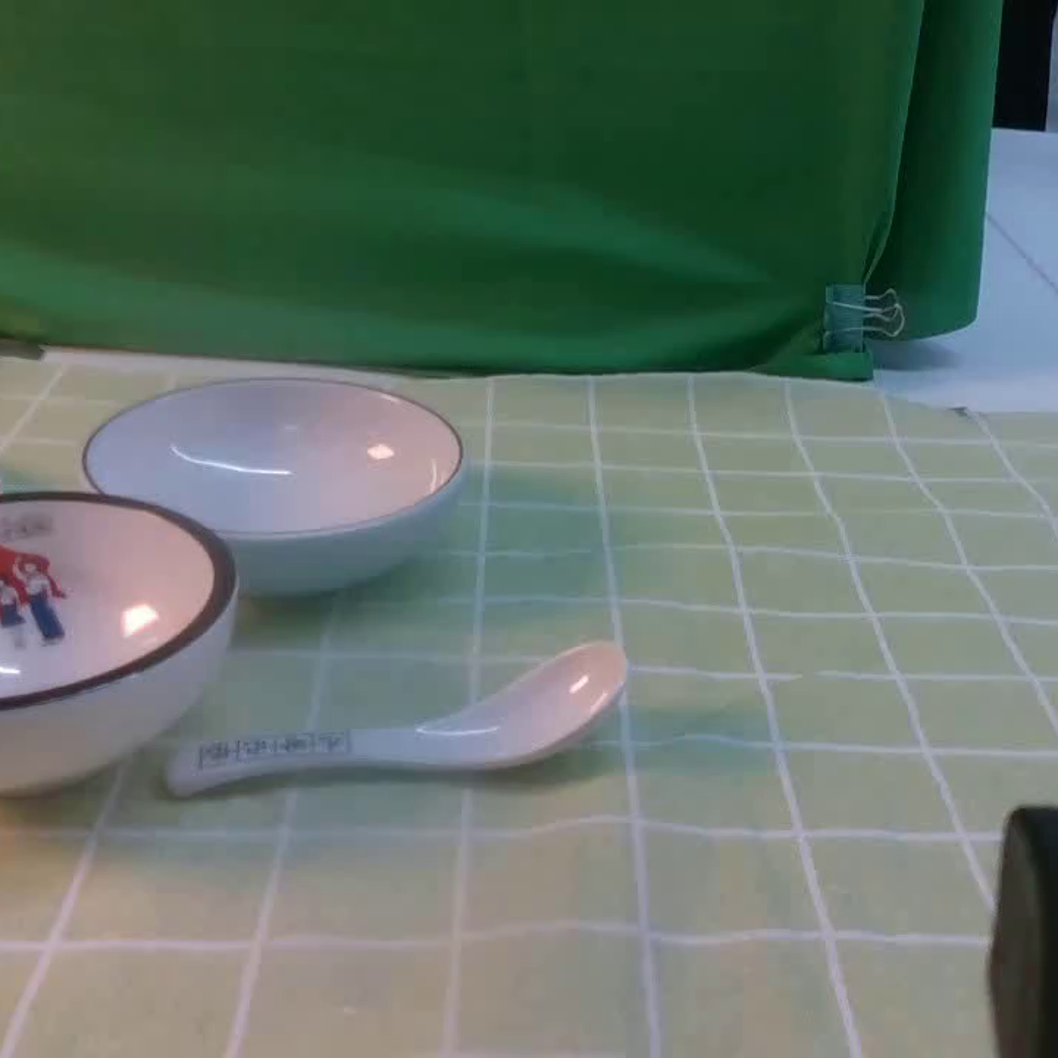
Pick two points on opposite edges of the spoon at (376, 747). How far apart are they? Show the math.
Actual span ≈ 12.2 cm
Edges: (183, 796), (622, 687)
Span in pixels = √((622 − 183)² + (796 − 687)²) = 452 px
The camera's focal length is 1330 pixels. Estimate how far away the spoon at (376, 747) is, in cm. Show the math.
Depth = focal length × actual span ÷ span in pixels = 1330 × 12.2 ÷ 452 = 35.9 cm
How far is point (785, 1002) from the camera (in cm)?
31.1
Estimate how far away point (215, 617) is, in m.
0.34
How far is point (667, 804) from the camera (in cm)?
37.0
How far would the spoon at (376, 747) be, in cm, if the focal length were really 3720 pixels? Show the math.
Depth = focal length × actual span ÷ span in pixels = 3720 × 12.2 ÷ 452 = 100.4 cm
